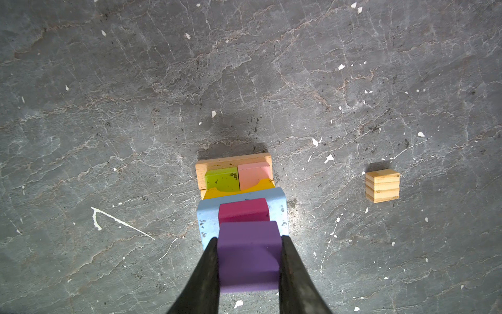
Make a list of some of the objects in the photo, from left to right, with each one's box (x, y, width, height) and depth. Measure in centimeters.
- wooden plank: [195, 153, 77, 42]; 17.0 cm
- light blue block: [197, 187, 92, 63]; 11.5 cm
- yellow block: [203, 179, 72, 21]; 14.3 cm
- green block: [205, 167, 35, 25]; 15.8 cm
- pink block: [218, 198, 52, 27]; 10.3 cm
- pink block: [237, 162, 35, 29]; 15.9 cm
- small wooden block: [365, 169, 35, 34]; 19.2 cm
- wooden plank: [366, 180, 34, 11]; 19.3 cm

